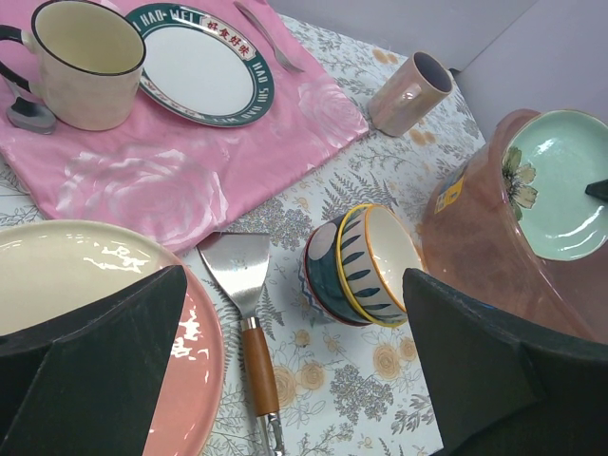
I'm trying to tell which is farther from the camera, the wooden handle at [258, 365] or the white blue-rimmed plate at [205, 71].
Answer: The white blue-rimmed plate.
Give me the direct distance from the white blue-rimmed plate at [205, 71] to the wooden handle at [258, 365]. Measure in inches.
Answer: Around 14.6in.
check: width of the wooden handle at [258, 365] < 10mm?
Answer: No.
